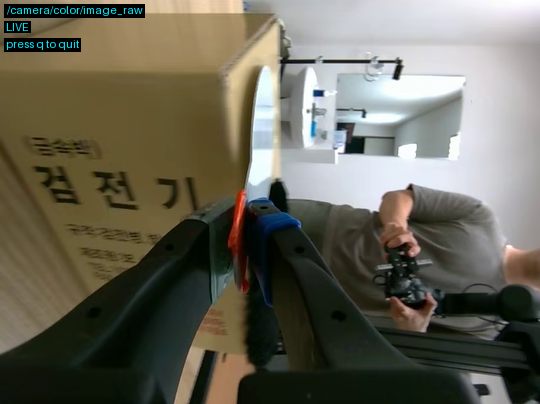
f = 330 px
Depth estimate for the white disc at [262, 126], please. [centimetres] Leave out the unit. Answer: 12.7
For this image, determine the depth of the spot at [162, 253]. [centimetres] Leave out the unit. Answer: 8.3
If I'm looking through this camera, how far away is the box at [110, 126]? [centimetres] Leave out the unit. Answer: 11.6
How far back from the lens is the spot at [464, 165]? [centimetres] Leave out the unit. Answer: 227.6
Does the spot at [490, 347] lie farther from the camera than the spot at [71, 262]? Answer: Yes
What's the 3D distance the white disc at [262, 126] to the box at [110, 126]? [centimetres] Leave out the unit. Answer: 5.5
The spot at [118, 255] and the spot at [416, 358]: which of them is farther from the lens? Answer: spot at [416, 358]
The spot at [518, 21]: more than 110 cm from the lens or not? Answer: Yes
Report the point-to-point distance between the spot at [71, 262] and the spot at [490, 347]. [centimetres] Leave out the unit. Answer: 89.1
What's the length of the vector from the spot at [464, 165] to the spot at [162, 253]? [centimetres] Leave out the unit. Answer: 258.6
